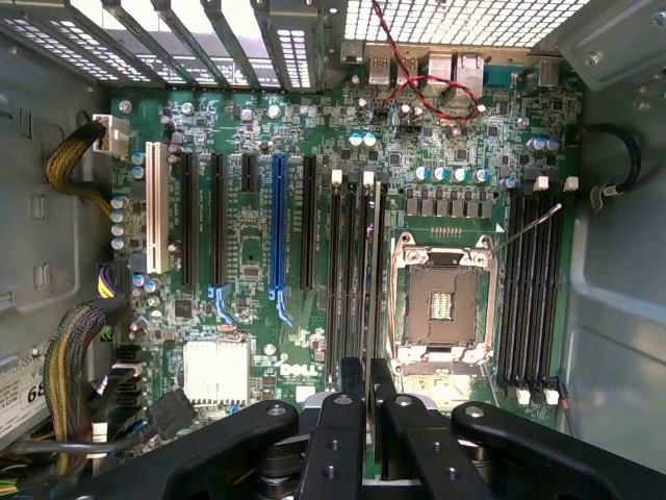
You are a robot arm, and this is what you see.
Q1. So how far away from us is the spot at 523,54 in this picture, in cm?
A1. 24.7 cm.

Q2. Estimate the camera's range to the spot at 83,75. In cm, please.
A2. 25.1 cm.

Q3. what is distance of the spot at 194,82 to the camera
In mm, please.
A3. 266 mm.

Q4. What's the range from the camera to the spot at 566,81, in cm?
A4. 27.8 cm.

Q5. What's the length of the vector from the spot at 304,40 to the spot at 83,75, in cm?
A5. 15.4 cm.

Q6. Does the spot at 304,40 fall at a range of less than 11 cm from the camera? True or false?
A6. False.

